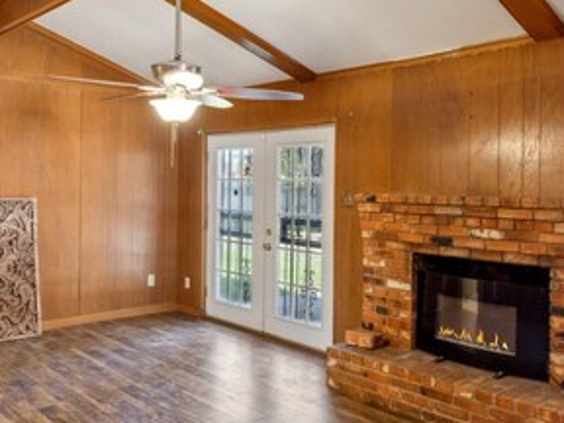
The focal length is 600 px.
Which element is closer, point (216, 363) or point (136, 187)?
point (216, 363)

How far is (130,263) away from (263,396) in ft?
9.37

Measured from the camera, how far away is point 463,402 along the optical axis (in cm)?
395

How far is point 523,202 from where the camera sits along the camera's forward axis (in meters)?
4.09

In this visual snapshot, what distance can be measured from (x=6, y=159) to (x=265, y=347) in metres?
3.11

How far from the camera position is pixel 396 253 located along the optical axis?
4780 mm

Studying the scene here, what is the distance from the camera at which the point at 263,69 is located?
19.1ft

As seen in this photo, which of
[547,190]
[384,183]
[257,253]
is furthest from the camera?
[257,253]

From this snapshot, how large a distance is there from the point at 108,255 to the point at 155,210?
784 mm

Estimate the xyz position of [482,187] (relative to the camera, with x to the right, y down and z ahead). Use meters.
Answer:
(1.44, -0.19, 4.52)

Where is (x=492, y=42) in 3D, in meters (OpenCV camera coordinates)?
(1.49, -1.22, 4.38)

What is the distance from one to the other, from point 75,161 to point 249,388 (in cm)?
310

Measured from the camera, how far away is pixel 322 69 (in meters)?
5.52

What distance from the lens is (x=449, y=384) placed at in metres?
4.02

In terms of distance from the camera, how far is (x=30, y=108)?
5759mm

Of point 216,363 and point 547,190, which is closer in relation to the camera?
point 547,190

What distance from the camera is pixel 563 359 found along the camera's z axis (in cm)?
396

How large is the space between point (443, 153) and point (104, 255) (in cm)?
374

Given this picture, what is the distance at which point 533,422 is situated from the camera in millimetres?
3660

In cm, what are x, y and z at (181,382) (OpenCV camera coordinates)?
(-80, 132, 464)

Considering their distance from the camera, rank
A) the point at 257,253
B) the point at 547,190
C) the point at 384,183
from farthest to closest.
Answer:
the point at 257,253, the point at 384,183, the point at 547,190

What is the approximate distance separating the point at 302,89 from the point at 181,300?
9.71ft

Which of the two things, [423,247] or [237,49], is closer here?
[423,247]
